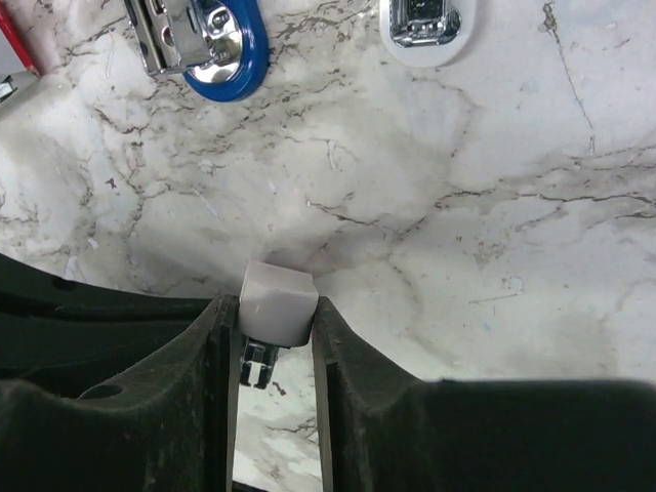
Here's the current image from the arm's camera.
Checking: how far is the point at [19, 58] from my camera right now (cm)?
18.7
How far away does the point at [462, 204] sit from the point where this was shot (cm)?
15.7
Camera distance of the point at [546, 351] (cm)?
17.0
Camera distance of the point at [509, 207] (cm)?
15.2
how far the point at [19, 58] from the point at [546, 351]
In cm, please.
25.1
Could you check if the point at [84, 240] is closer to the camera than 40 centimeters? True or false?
True.
